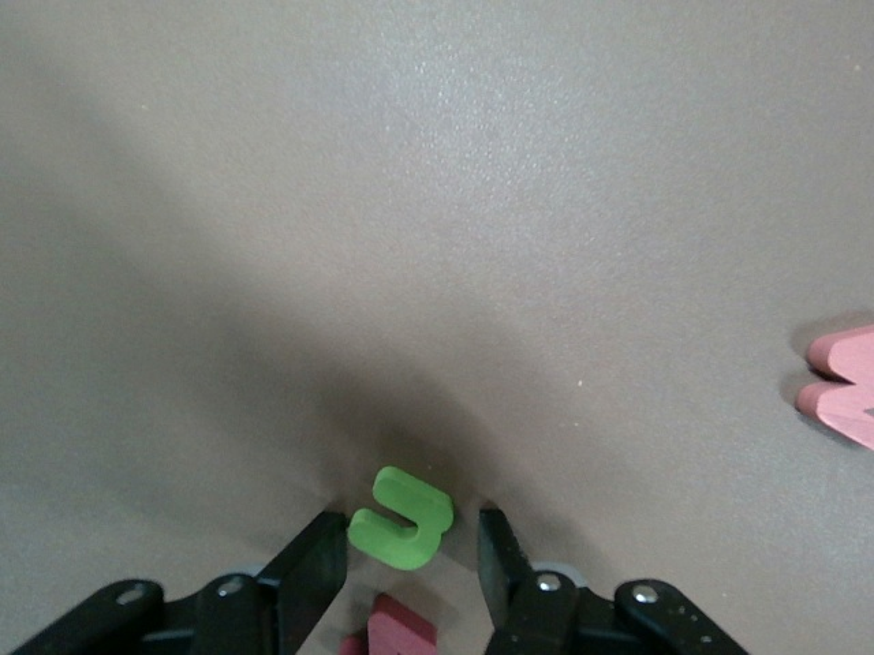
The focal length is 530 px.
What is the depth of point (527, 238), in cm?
14.3
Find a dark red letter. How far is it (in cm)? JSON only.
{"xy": [396, 629], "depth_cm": 15.3}
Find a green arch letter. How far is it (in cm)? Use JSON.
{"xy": [425, 527], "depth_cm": 14.6}
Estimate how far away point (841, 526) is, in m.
0.156
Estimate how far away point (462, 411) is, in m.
0.150
